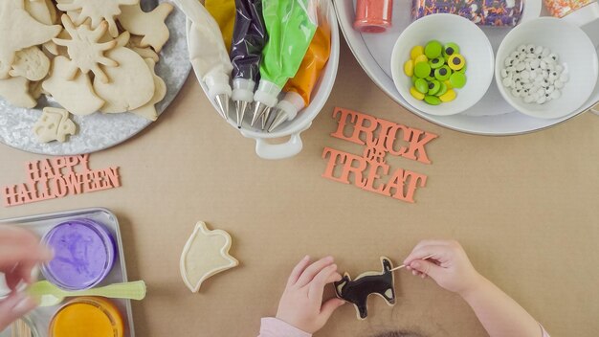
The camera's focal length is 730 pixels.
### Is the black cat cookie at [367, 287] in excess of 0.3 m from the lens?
Yes.

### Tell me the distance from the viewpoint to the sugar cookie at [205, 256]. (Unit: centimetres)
85.1 cm, roughly.

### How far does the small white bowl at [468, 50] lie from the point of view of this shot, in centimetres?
Roughly 79.2 cm from the viewpoint.

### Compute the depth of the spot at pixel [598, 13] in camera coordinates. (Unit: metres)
Maybe 0.765 m.

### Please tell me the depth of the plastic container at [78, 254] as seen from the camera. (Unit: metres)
Roughly 0.837 m from the viewpoint.

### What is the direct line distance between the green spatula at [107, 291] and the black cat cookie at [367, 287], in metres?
0.297 m

